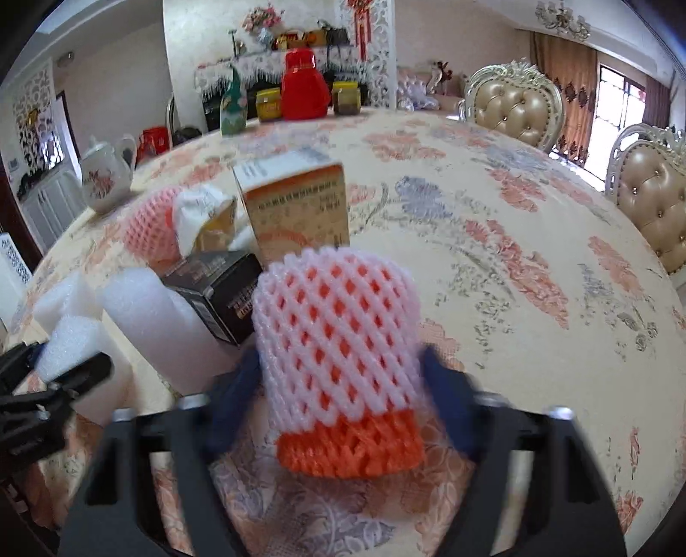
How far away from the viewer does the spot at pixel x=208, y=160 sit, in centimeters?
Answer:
49
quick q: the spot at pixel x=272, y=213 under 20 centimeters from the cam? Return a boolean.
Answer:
true
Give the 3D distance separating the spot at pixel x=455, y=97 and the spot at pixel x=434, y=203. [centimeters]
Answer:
367
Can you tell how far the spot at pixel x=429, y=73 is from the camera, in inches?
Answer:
98
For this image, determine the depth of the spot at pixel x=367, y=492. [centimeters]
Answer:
10
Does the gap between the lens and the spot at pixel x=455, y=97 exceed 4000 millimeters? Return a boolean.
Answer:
false
